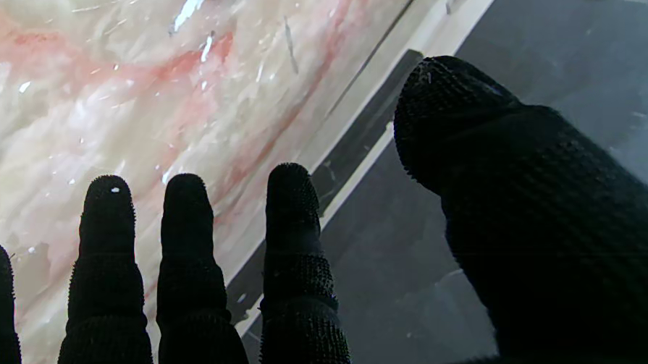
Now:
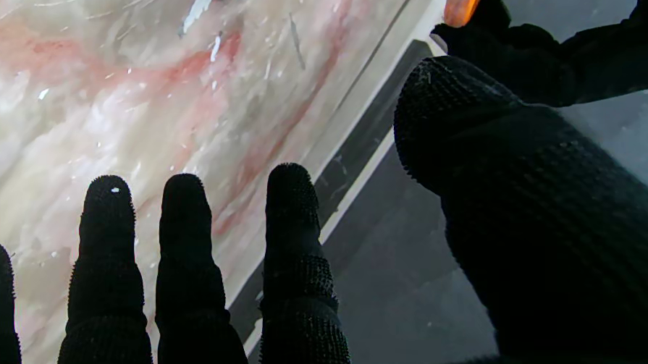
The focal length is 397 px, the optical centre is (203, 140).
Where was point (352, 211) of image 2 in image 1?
[338, 217]
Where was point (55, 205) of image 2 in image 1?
[34, 200]
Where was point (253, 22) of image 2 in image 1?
[246, 24]
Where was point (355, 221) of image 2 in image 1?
[340, 228]
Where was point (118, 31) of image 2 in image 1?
[105, 26]
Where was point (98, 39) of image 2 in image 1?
[84, 33]
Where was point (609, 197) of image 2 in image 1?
on the gripper
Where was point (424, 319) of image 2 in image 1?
[403, 328]
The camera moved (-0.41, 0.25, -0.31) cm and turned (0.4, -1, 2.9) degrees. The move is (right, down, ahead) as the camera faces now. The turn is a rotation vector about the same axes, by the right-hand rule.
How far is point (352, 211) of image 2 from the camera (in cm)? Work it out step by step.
Match in image 1: (338, 217)
Lens distortion: small
Corrected for the turn = (338, 217) rotated by (-0.4, 1, -2.9) degrees = (350, 213)
Parallax in x = 350 − 352 = -2 px, too small to triangulate
Depth by eye ≈ 53.6 cm
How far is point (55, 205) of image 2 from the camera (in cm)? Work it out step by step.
Match in image 1: (34, 200)
Lens distortion: small
Corrected for the turn = (34, 200) rotated by (-0.4, 1, -2.9) degrees = (45, 211)
Parallax in x = 45 − 55 = -10 px
Pixels from centre = 45 − 203 = -158 px
Depth = (focal length × move right − pixels from centre × move ahead) ÷ parallax = (397 × (-0.41) − (-158) × (-0.31)) ÷ (-10) = (-162.77 − 48.98) ÷ (-10) = -211.75 ÷ (-10) = 21.2 cm
